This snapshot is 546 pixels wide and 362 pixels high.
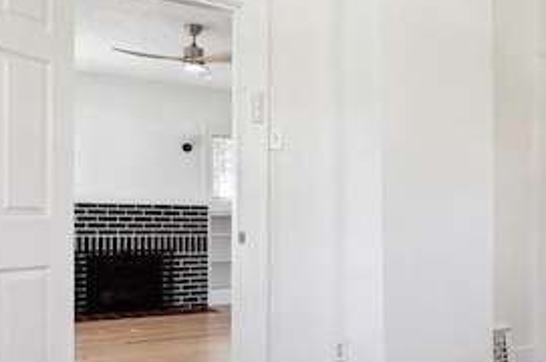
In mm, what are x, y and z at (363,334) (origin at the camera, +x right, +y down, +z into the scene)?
(450, 761, 2946)

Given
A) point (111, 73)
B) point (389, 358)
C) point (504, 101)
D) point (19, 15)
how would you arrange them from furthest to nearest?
1. point (111, 73)
2. point (504, 101)
3. point (389, 358)
4. point (19, 15)

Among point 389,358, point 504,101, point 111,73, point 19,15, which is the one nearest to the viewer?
point 19,15

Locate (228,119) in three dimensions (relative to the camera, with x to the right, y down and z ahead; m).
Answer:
(-0.49, -0.72, 7.57)

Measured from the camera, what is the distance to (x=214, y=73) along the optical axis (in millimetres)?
6624

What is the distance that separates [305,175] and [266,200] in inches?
10.0

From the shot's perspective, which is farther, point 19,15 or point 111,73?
point 111,73

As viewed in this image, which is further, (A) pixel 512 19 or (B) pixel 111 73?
(B) pixel 111 73

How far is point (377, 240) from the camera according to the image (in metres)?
2.87

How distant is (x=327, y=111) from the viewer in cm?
311

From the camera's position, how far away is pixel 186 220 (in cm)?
735

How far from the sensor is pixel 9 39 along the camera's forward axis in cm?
228

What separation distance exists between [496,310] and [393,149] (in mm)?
1377

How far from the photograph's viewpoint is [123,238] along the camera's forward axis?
23.1 feet

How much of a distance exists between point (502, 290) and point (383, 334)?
3.85 feet

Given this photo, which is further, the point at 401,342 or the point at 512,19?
the point at 512,19

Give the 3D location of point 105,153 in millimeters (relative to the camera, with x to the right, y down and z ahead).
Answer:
(-1770, -272, 7023)

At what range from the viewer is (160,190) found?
7.26 meters

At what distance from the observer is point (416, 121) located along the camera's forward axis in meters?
2.98

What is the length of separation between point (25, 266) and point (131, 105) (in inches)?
200

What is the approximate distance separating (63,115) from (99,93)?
4.75 metres

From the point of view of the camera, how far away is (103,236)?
694 cm

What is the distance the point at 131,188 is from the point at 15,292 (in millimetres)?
4939
